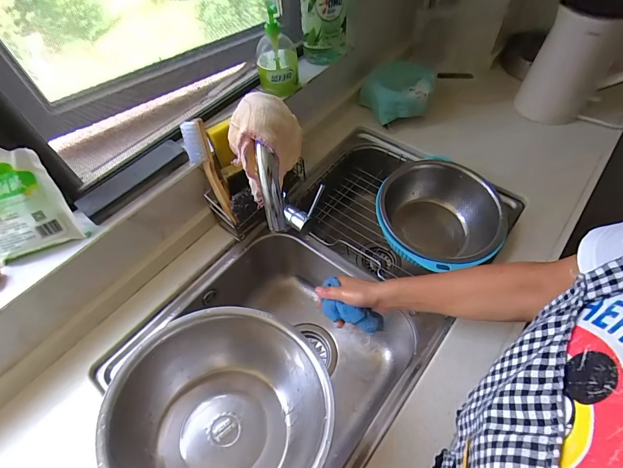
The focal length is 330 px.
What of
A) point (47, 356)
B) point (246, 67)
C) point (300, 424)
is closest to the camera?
point (300, 424)

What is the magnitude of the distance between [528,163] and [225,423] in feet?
3.056

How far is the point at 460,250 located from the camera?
0.700 m

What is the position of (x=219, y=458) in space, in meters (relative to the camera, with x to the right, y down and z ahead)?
(-0.123, 0.301, 0.449)

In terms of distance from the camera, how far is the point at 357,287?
0.533 m

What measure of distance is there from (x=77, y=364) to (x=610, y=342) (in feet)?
2.258

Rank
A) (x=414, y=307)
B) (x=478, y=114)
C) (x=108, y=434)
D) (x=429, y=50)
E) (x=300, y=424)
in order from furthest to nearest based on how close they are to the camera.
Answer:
1. (x=429, y=50)
2. (x=478, y=114)
3. (x=414, y=307)
4. (x=300, y=424)
5. (x=108, y=434)

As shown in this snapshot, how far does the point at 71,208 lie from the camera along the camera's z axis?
0.522 meters

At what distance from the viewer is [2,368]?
51.6 cm

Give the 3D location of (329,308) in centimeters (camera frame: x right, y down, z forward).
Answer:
(3.1, 12.7, 57.0)

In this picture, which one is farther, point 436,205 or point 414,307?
point 436,205

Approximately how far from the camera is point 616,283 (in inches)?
9.54

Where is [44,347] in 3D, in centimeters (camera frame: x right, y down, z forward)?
(-44.1, 18.8, 55.3)

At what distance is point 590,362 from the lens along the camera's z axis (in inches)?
8.78

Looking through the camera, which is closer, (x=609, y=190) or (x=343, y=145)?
(x=343, y=145)

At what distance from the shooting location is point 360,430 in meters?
0.651

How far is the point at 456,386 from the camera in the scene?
0.515 meters

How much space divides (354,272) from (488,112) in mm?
558

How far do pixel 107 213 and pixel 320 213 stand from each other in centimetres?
44.8

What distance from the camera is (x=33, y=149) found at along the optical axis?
1.491 ft

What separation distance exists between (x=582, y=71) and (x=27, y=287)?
110.0cm

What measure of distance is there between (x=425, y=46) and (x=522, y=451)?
1029 millimetres

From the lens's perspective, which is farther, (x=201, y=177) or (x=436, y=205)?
(x=436, y=205)
